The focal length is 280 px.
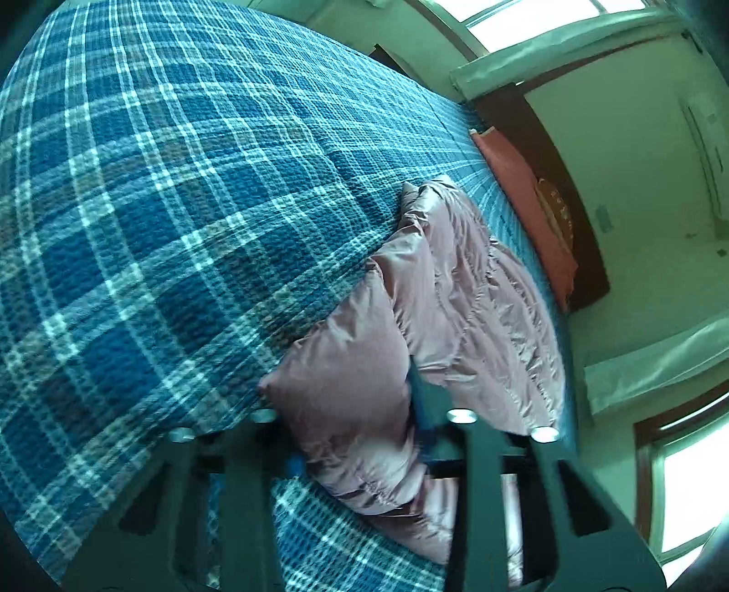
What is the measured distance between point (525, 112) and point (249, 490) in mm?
1838

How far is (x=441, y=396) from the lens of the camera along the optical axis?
0.089 metres

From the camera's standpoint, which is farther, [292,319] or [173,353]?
[292,319]

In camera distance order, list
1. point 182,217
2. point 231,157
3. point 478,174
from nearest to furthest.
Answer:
point 182,217 < point 231,157 < point 478,174

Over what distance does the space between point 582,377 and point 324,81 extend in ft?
4.974

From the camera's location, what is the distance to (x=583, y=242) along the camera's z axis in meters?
1.339

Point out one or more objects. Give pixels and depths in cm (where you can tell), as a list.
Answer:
- dark headboard [542,137]: 119.0 cm
- blue plaid bedspread [160,219]: 9.7 cm
- shiny pink puffer jacket [460,292]
- reddish pillow [524,196]: 108.4 cm

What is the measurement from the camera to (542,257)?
3.651 ft

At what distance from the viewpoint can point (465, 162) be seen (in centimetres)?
63.4

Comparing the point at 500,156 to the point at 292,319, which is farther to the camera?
the point at 500,156

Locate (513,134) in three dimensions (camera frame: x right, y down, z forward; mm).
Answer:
(858, -929, 1255)

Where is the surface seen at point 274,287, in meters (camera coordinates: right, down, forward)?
(-0.045, -0.004, 0.136)

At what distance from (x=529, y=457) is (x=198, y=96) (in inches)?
9.43

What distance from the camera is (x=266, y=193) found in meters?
0.148

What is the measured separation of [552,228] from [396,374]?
4.630 ft

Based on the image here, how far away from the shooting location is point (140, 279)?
0.281 ft

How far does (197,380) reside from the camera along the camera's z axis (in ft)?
0.312

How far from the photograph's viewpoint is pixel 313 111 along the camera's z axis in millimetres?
209
